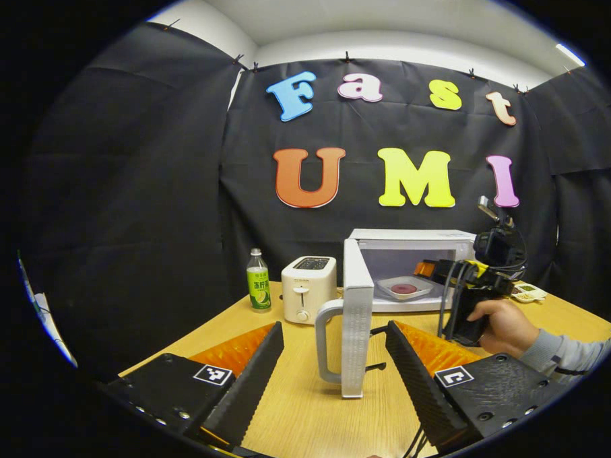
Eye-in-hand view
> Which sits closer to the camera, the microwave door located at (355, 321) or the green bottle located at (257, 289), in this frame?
The microwave door
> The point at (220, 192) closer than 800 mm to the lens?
No
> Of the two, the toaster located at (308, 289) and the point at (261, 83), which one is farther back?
The point at (261, 83)
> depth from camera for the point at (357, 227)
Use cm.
85.7 cm
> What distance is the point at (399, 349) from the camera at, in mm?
109 mm
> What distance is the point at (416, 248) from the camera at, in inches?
18.7 in
